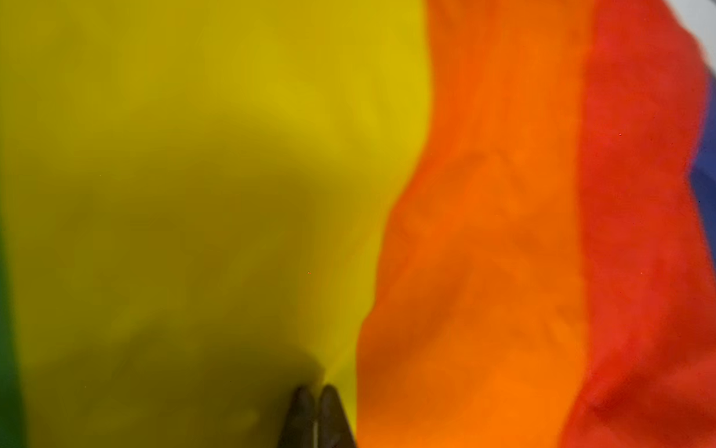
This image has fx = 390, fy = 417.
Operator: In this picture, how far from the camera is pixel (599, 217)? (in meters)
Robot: 0.139 meters.
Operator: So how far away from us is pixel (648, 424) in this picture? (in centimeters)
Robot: 15.5 centimeters.
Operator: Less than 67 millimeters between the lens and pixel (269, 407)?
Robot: No.
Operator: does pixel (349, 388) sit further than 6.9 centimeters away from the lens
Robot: Yes.
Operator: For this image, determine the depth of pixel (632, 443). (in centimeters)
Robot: 15.3 centimeters.
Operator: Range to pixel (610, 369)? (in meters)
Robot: 0.147 meters.
